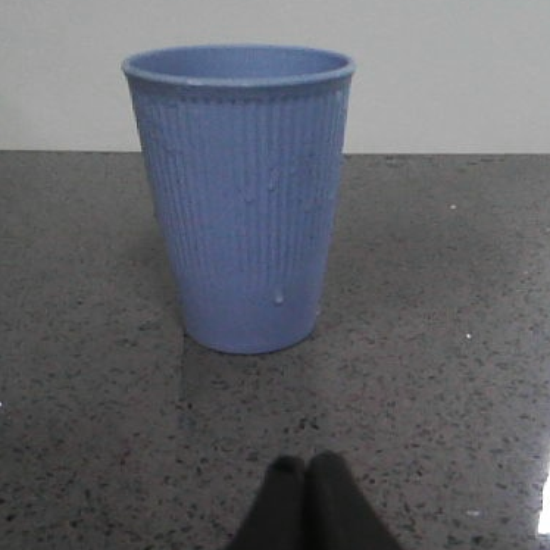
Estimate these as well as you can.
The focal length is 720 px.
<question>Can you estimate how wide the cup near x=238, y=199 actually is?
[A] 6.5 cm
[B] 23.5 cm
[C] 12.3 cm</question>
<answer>[A]</answer>
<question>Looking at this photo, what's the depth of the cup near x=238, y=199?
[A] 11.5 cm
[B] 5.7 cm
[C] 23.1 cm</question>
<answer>[C]</answer>
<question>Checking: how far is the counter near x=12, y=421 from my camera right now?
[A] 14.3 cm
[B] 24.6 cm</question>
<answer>[B]</answer>
